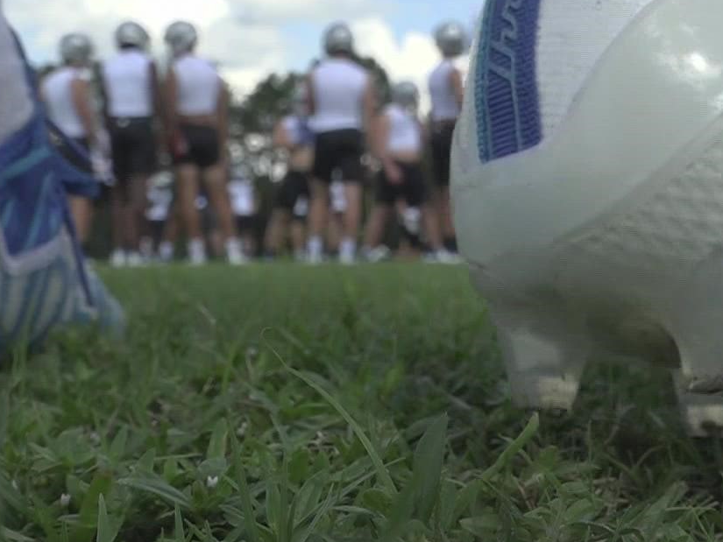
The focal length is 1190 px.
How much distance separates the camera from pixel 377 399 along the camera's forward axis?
1.06 m

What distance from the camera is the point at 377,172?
29.3ft

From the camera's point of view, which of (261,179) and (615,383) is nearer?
(615,383)

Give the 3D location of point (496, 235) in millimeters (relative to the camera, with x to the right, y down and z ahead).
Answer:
(94, -25, 829)

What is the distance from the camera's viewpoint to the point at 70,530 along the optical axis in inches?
29.0

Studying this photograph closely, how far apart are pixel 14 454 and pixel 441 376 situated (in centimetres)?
48

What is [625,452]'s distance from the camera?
39.2 inches

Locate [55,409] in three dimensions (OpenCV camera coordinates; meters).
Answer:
(-0.27, 0.12, 1.07)

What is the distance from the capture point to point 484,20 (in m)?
0.87

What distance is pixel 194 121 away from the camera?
7.55 metres

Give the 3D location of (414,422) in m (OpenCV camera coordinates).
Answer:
(0.04, 0.12, 0.97)

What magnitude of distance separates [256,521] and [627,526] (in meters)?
0.22

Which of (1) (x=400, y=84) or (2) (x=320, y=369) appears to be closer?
(2) (x=320, y=369)

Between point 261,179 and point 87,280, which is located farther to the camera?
point 261,179

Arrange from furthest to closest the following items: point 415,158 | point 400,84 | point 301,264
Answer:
point 400,84 → point 415,158 → point 301,264

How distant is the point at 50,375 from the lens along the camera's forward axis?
1.25 metres

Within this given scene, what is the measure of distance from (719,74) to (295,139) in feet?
33.5

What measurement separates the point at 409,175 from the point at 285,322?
7844mm

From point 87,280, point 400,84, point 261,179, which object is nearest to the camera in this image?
point 87,280

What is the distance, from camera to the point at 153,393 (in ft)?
3.69

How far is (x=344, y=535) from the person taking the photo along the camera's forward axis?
680 mm

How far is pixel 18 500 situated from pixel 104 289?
0.97 meters

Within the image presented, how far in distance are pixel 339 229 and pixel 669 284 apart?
38.3 feet
